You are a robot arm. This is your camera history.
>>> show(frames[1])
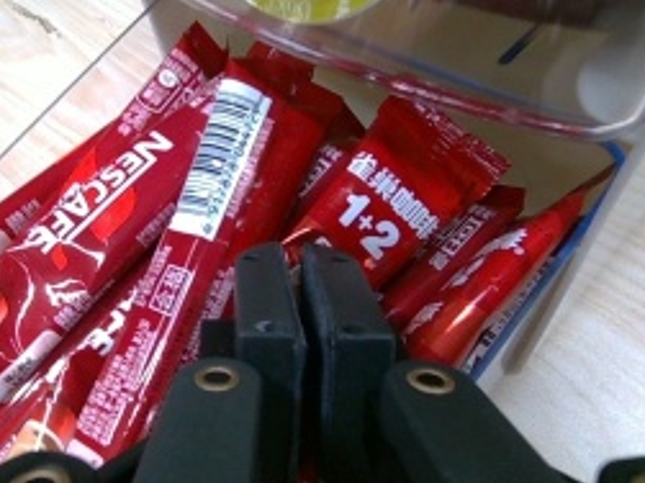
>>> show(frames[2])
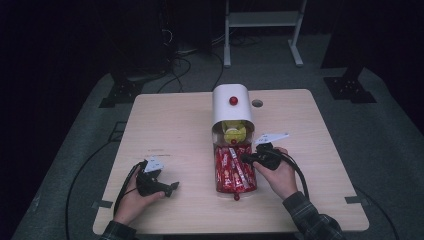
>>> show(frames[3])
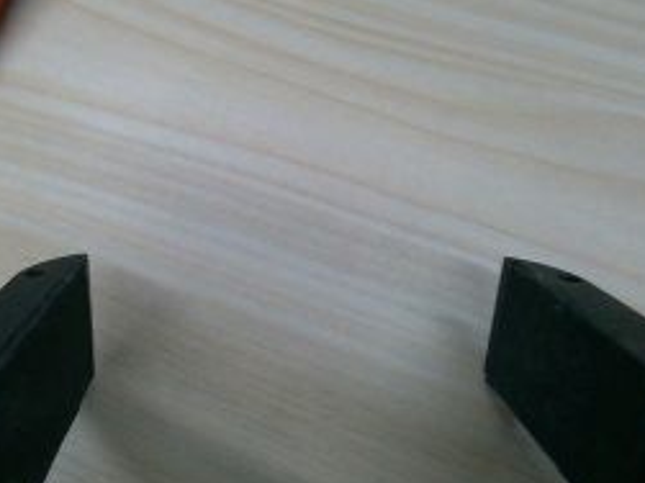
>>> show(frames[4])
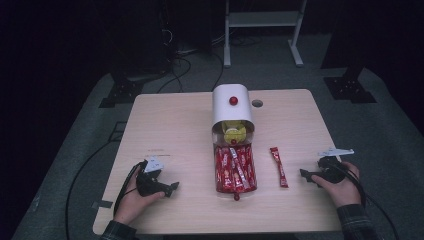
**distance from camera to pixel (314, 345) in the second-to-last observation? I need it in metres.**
0.107

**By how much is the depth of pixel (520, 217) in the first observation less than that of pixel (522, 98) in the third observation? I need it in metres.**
0.023

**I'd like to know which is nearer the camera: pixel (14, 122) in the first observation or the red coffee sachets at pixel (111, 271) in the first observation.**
red coffee sachets at pixel (111, 271) in the first observation

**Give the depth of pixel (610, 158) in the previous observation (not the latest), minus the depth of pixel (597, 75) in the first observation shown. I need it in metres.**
0.053

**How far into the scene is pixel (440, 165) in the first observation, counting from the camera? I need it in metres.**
0.115

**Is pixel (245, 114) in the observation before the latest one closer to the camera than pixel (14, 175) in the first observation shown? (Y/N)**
Y

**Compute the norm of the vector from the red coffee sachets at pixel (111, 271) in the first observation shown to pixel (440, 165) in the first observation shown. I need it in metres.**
0.073

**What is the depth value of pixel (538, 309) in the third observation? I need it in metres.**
0.082

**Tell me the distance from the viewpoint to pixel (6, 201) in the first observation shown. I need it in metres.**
0.132

